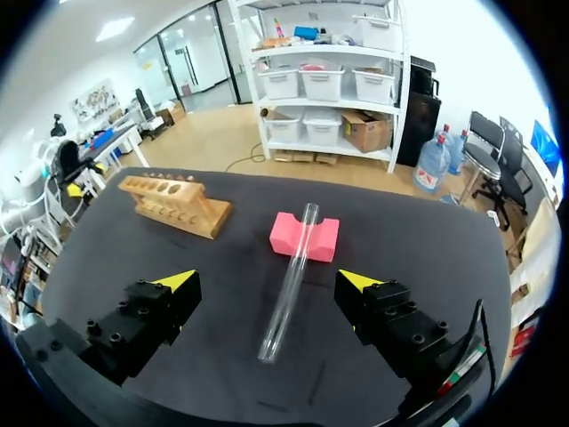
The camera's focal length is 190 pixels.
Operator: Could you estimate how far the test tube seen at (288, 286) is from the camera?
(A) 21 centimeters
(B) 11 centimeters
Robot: A
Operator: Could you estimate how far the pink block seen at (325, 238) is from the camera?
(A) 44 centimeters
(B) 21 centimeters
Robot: B
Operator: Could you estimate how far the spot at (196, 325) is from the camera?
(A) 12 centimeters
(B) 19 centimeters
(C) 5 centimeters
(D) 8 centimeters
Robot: B
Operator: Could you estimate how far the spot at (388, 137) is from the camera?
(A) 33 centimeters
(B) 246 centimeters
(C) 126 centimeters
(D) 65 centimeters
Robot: C
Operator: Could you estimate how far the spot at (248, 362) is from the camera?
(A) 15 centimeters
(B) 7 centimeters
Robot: A
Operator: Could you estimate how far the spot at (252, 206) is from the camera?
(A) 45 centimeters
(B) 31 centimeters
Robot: B
